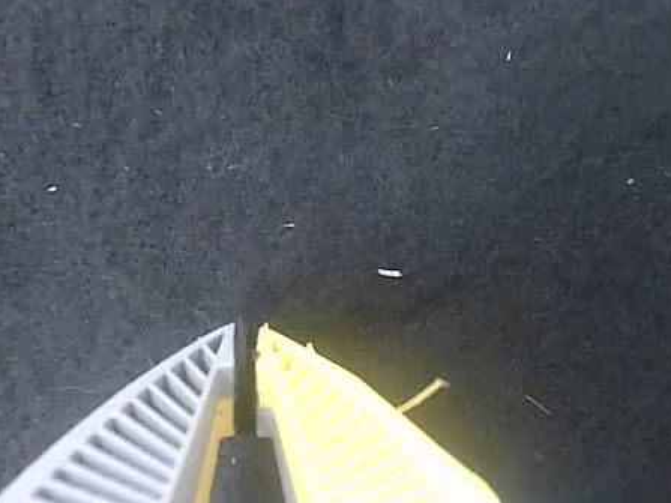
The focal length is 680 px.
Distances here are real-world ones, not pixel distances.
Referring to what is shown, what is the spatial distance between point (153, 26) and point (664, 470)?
124 millimetres

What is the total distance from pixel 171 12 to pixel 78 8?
0.060ft

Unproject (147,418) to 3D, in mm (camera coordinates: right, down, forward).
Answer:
(-26, 23, 95)

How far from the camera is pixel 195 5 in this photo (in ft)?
0.42

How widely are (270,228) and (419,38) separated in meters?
0.04

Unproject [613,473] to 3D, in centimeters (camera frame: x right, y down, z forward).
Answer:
(5.0, 4.0, 12.5)

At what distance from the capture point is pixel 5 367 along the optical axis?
12.9cm

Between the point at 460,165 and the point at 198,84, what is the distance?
0.05 m

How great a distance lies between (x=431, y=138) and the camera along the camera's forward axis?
0.420 ft

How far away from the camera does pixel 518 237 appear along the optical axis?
0.13 meters

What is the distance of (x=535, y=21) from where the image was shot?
5.03 inches

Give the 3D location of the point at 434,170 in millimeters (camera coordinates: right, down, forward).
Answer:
(18, -15, 128)

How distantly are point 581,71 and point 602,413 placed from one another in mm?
62

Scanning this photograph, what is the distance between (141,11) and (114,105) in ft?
0.06

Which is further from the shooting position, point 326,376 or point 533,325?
point 533,325

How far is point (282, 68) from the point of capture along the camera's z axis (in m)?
0.13

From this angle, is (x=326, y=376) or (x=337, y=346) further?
(x=337, y=346)

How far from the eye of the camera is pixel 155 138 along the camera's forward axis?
0.424 feet

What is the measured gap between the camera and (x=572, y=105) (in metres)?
0.13

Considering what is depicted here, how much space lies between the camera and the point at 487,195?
0.418 ft
